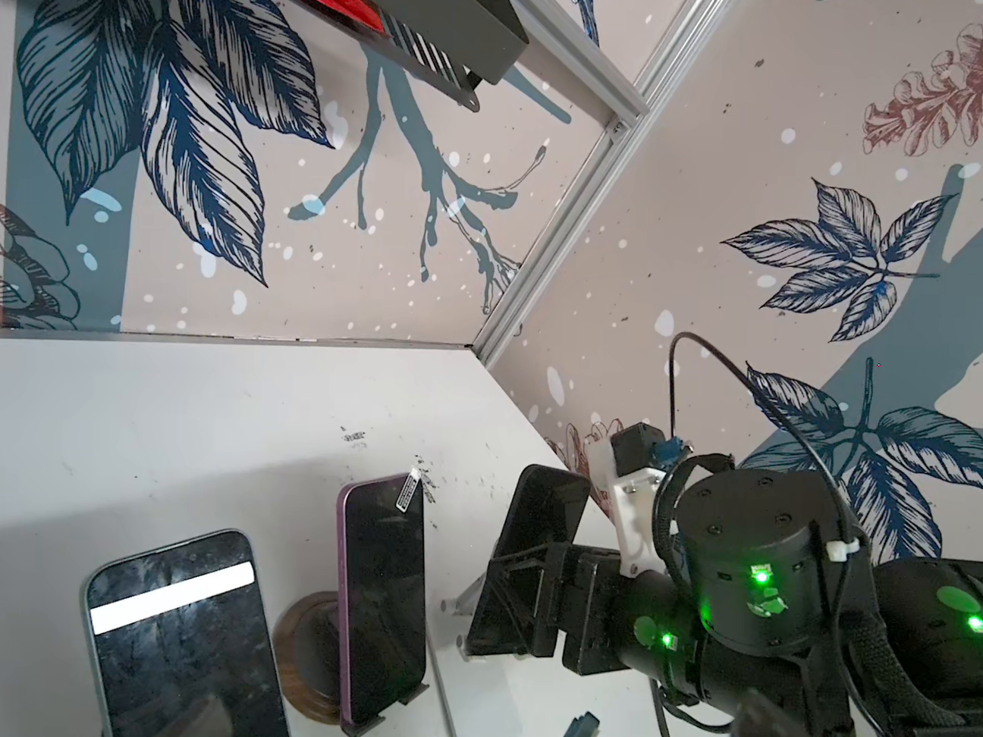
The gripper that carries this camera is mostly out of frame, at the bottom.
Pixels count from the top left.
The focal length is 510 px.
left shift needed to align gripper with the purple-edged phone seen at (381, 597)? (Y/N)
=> Y
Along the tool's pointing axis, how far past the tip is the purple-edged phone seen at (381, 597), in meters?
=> 0.194 meters
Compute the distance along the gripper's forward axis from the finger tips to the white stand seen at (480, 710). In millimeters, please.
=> 215 millimeters
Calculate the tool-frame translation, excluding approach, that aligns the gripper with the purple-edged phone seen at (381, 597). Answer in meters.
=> left by 0.060 meters / down by 0.158 meters
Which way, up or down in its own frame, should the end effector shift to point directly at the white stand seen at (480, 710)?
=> down
